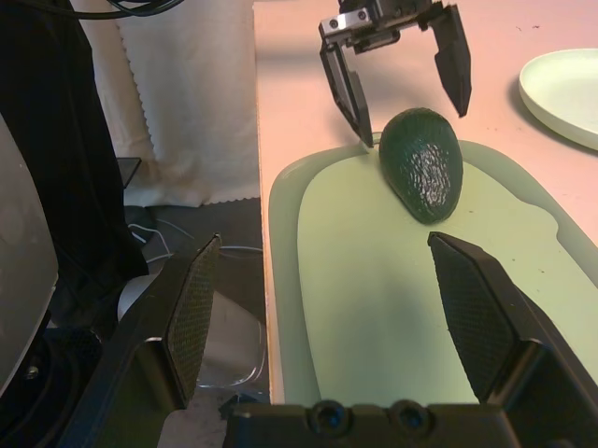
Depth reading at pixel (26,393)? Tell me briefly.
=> About 24.4 cm from the camera.
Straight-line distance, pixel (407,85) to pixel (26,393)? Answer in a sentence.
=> My estimate is 44.5 cm.
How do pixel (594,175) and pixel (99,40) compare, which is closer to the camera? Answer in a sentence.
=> Pixel (594,175) is closer.
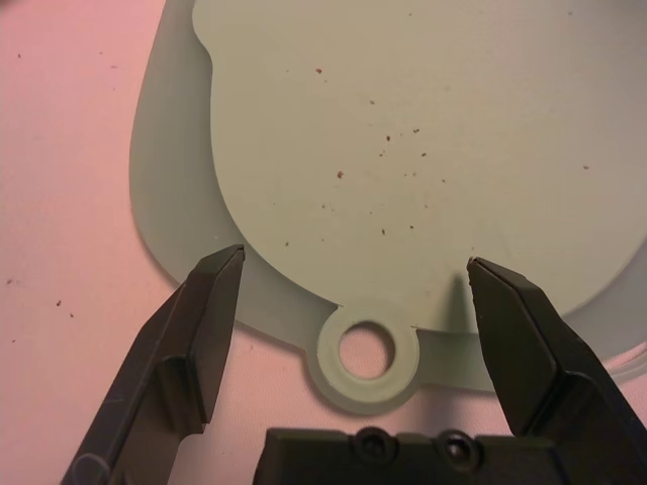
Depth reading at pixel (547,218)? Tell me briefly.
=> About 14.4 cm from the camera.
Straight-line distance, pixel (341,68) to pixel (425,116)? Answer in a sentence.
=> My estimate is 3.9 cm.
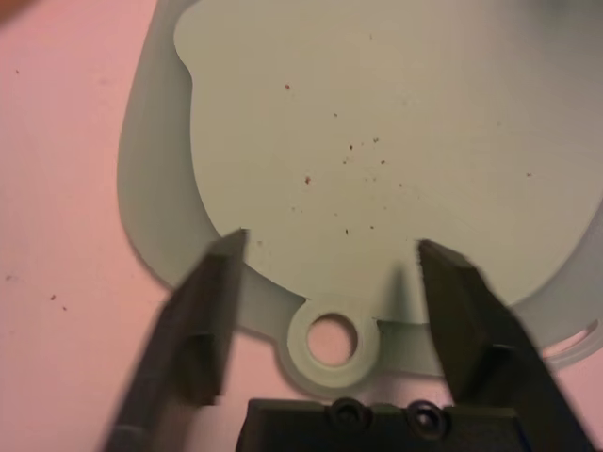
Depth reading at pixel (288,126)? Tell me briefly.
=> About 16.2 cm from the camera.
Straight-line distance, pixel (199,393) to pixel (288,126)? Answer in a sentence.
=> My estimate is 11.2 cm.
